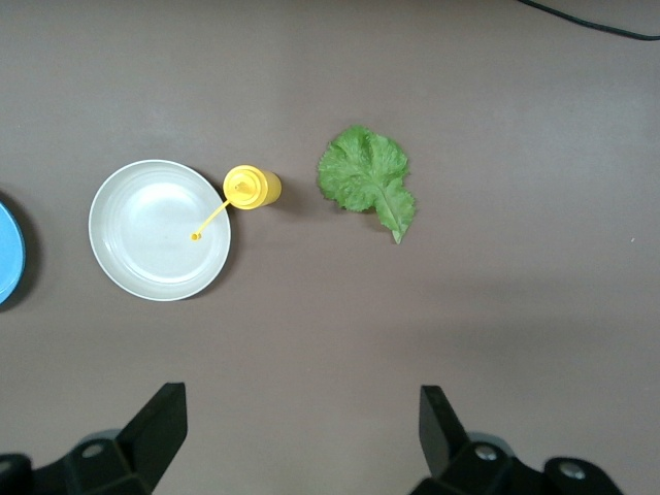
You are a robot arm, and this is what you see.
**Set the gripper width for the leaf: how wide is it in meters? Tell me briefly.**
Approximately 0.146 m.

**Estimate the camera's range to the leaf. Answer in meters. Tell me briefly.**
Approximately 0.554 m.

